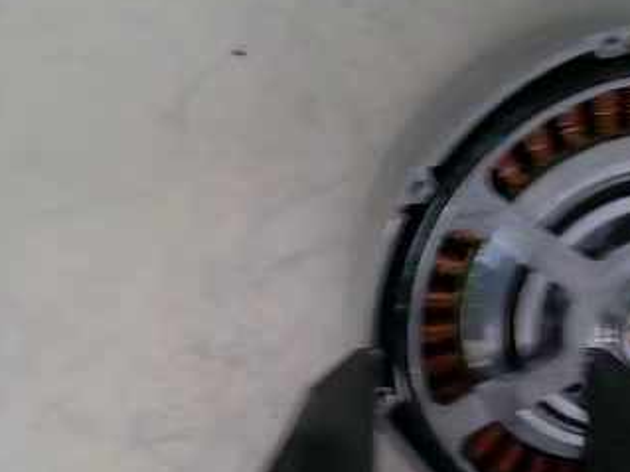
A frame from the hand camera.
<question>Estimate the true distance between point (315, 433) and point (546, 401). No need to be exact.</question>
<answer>roughly 4 cm</answer>
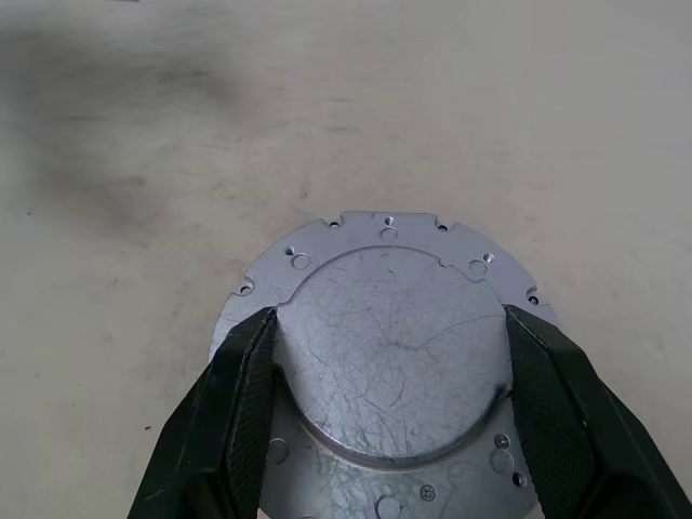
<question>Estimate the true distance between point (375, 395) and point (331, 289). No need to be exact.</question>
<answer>roughly 3 cm</answer>
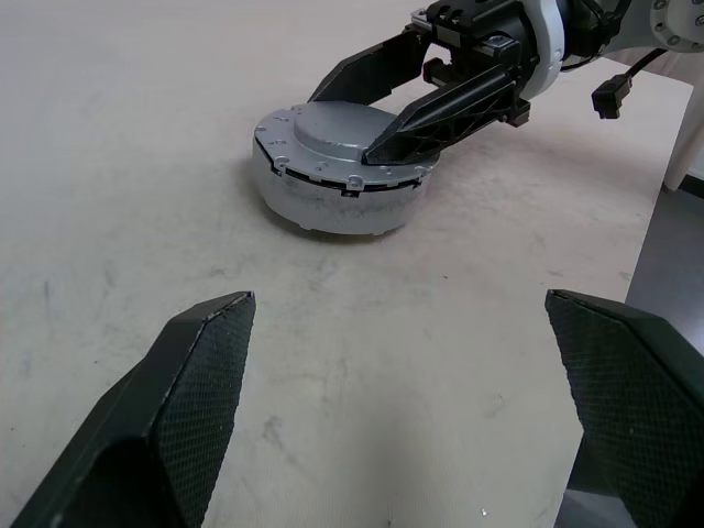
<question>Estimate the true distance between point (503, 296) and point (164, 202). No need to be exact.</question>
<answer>roughly 17 cm</answer>
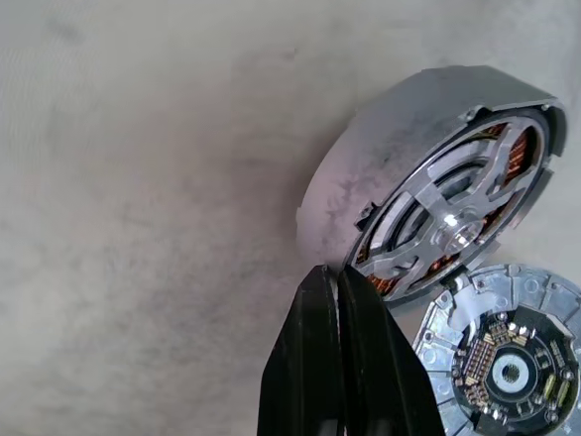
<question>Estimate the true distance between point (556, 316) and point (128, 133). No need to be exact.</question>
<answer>roughly 15 cm</answer>
